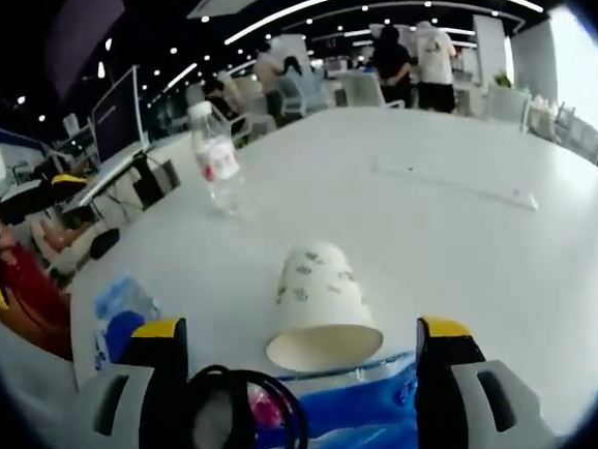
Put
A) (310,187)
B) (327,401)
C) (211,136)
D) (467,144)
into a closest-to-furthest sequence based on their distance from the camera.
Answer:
(327,401) < (211,136) < (310,187) < (467,144)

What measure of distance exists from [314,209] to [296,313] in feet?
0.647

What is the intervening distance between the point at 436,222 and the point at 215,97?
261.1 cm

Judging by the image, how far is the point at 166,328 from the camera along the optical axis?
0.080 metres

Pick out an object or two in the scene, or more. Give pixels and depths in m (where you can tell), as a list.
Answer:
- coil (244, 425)
- bottle (216, 166): 0.276 m
- disc packet (120, 328)
- table (482, 239): 0.180 m
- cup (322, 307): 0.105 m
- monitor (116, 116)

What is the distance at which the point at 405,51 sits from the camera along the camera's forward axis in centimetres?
150.7

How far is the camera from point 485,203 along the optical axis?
0.221m

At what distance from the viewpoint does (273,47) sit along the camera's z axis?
2.518 meters

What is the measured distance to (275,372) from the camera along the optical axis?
5.33 inches

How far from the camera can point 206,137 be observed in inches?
10.16

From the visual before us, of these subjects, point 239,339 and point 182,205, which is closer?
point 239,339

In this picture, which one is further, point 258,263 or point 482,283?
point 258,263

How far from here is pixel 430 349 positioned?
0.222 ft

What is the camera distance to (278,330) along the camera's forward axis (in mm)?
107

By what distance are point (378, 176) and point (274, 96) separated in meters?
2.819

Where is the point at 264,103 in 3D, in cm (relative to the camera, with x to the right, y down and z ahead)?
(-46.1, -159.8, 257.3)

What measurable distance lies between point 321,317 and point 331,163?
1.129 feet

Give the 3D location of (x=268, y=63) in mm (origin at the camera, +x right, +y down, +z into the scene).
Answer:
(-427, -2234, 2429)
